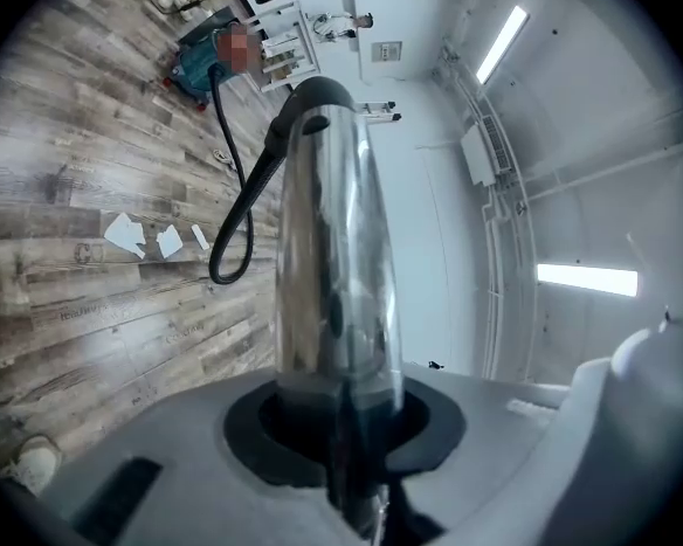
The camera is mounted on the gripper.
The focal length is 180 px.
[INFO] nearest to cam (the point at x=247, y=331|the point at x=454, y=177): the point at x=247, y=331
[INFO] farther from camera (the point at x=194, y=242 vs the point at x=440, y=353): the point at x=440, y=353
[INFO] the point at x=433, y=215 depth value: 2.66m
[INFO] closer to camera (the point at x=442, y=358 vs the point at x=213, y=144): the point at x=213, y=144
[INFO] 3D distance between the point at x=194, y=242 and the point at x=247, y=331: 0.61m
